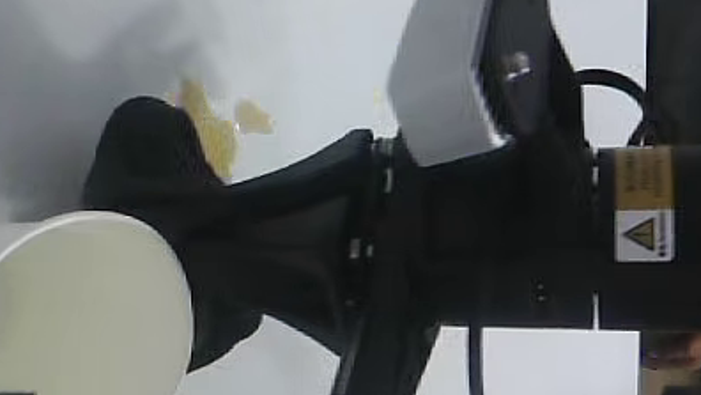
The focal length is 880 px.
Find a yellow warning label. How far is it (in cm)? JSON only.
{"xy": [647, 181], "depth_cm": 22.8}
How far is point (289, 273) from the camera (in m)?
0.25
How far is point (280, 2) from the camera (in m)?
0.38
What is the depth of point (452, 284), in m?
0.24
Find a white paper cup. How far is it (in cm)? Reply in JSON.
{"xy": [68, 307], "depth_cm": 27.5}
